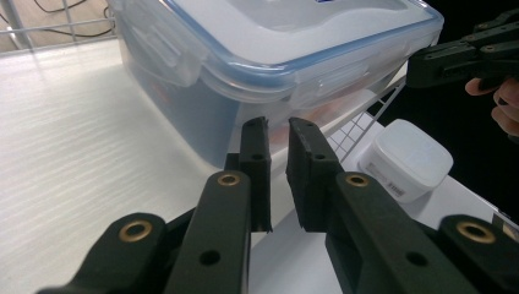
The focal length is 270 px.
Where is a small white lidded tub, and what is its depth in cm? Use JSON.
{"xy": [404, 158], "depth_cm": 40.2}
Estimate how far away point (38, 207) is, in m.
0.282
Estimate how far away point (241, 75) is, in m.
0.101
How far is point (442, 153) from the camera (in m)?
0.434
